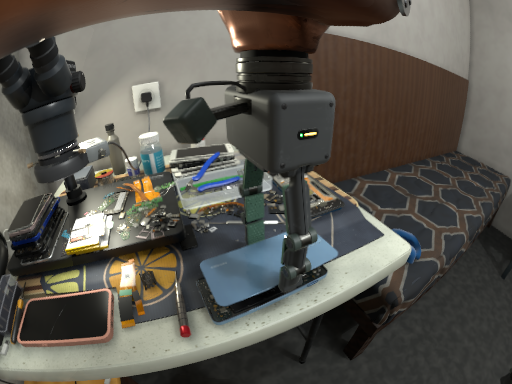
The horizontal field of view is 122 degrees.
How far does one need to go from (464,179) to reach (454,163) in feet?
1.03

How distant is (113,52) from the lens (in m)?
0.54

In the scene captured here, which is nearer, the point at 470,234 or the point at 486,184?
the point at 470,234

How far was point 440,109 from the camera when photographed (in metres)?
1.27

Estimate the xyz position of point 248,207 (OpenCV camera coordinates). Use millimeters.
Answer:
(-9, 18, 284)

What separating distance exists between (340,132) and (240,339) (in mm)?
950

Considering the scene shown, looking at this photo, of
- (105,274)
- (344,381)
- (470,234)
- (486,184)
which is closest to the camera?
(105,274)

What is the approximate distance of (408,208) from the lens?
89.7 cm

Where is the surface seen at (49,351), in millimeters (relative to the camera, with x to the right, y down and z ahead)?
(-258, 199, 170)

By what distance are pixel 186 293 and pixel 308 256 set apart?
163mm

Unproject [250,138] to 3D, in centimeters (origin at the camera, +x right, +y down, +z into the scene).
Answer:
(-0.4, -4.2, 18.4)

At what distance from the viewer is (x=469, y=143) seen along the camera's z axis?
152.1 cm

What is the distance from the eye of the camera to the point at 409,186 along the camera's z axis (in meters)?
1.07

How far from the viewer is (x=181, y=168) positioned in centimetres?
52.9

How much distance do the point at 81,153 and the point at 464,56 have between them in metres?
2.42

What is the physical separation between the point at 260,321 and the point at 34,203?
459 mm

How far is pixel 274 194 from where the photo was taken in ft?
1.56

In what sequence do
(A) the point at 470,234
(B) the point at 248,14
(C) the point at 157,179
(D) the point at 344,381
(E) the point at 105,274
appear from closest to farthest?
(B) the point at 248,14, (E) the point at 105,274, (C) the point at 157,179, (D) the point at 344,381, (A) the point at 470,234

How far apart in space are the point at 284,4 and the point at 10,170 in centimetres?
73.1

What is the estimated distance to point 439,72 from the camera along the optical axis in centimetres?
111.3

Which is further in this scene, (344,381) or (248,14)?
(344,381)

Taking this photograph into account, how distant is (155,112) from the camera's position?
0.68 m
